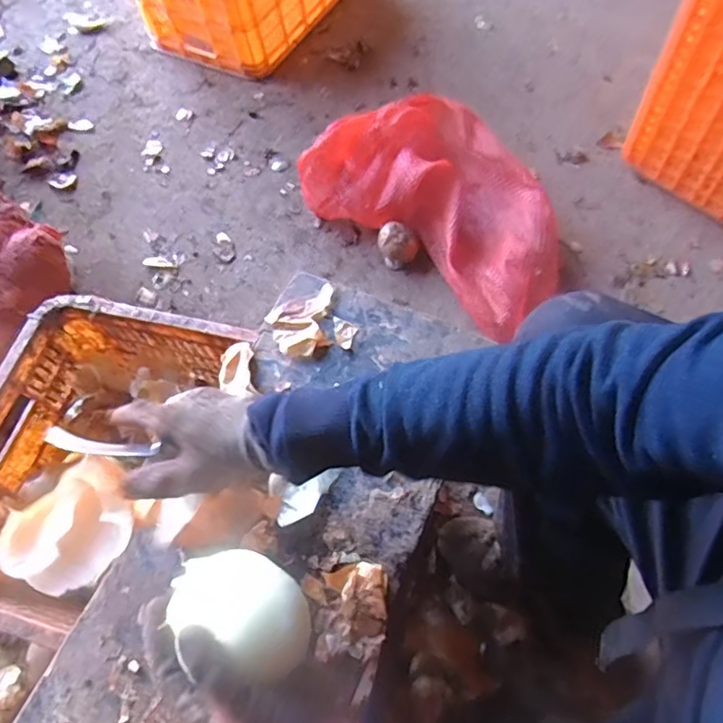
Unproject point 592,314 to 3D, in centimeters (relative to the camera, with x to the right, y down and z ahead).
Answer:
(20.6, -4.2, 49.5)

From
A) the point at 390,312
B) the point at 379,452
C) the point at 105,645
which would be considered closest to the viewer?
the point at 379,452

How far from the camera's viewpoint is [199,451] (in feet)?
1.371

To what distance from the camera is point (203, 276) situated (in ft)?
3.432

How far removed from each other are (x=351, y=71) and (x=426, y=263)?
52.3 centimetres

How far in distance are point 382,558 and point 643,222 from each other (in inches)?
33.87

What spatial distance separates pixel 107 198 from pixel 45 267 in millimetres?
275

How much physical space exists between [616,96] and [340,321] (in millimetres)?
1042

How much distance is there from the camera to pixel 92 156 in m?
1.207

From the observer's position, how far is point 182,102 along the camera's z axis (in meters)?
1.237

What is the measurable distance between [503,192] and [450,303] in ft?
0.713

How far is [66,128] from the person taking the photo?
4.065ft

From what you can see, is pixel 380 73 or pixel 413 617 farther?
pixel 380 73

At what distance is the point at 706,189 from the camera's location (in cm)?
103.5

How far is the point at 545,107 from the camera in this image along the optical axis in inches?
48.95

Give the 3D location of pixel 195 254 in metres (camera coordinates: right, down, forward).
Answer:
(-0.315, -0.202, 1.069)

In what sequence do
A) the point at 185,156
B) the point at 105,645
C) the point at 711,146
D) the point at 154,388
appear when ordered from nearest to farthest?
the point at 105,645 → the point at 154,388 → the point at 711,146 → the point at 185,156

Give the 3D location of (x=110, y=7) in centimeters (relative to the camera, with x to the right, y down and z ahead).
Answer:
(-62.0, -87.3, 141.0)

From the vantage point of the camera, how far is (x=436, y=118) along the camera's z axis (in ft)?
3.230

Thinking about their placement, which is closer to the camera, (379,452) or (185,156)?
(379,452)

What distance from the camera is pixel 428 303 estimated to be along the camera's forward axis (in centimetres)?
94.8

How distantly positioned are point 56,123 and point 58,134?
0.031 metres
